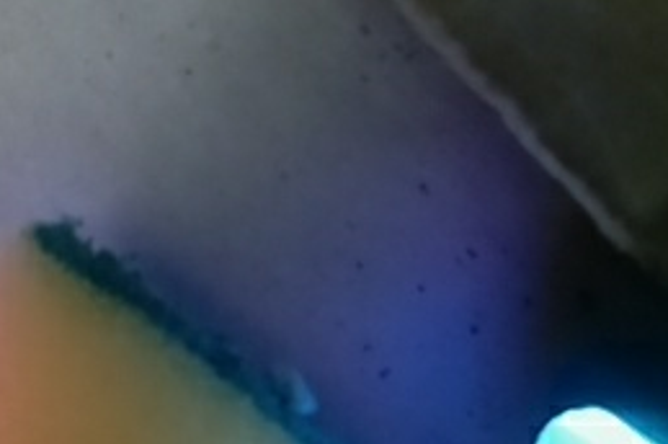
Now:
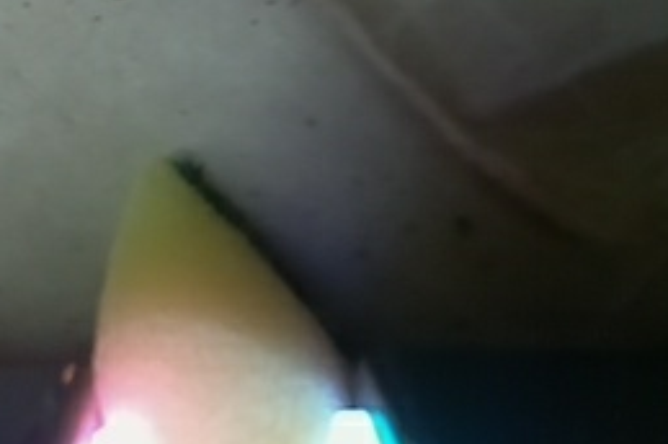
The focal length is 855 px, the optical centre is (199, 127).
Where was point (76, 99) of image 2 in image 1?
[166, 163]
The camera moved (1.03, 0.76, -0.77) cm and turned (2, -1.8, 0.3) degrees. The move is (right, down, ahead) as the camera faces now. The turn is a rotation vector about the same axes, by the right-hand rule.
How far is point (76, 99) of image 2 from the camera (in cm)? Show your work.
Match in image 1: (166, 163)
Lens distortion: small
Corrected for the turn = (166, 163) rotated by (-2, 1.8, -0.3) degrees = (193, 193)
Disparity in x = 193 - 76 = 117 px
Pixels from centre = 193 - 199 = -6 px
Depth = (focal length * move right - pixels from centre * move ahead) / disparity = (855 * 1.03 - (-6) * (-0.77)) / 117 = (880.65 - 4.62) / 117 = 876.03 / 117 = 7.5 cm
